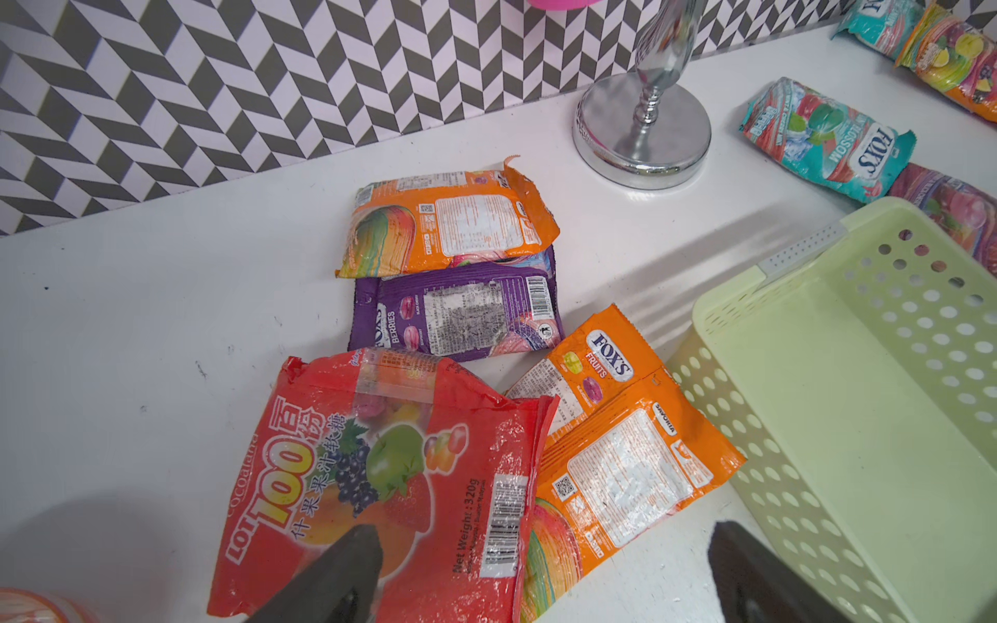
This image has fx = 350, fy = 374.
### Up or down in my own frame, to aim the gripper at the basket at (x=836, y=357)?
down

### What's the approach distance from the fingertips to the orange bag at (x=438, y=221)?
0.222 m

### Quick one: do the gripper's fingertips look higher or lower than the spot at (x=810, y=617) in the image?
higher

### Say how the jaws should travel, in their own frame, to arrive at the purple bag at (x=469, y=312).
0.044 m left; 0.023 m down; 0.187 m forward

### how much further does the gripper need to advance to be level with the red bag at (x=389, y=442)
0.093 m

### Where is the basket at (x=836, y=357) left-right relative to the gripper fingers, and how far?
0.252 m right

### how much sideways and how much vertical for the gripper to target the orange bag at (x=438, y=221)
0.069 m left; 0.036 m up

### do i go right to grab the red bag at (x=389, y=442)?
no

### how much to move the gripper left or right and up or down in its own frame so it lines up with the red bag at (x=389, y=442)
0.080 m left; 0.059 m down

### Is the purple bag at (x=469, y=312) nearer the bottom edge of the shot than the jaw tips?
no

